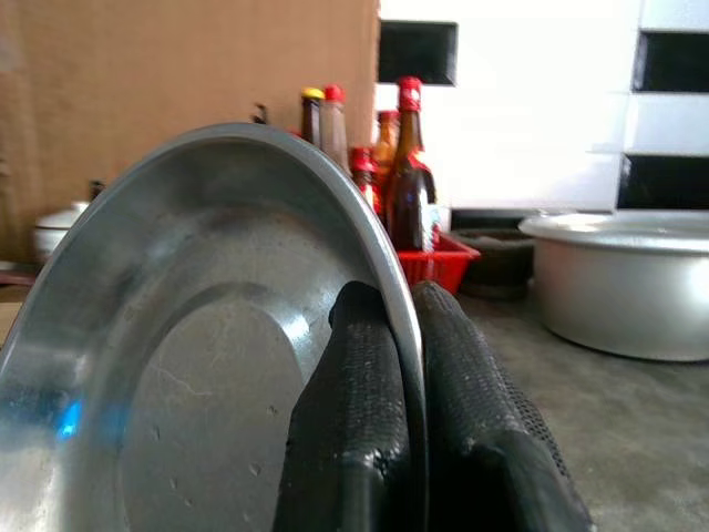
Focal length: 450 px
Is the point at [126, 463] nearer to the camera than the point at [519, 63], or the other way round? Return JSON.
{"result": "point at [126, 463]"}

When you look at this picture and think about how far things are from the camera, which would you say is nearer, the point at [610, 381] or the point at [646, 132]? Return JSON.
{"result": "point at [610, 381]"}

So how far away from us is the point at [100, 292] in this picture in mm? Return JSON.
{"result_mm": 170}

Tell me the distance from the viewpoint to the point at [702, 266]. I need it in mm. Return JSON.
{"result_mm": 346}

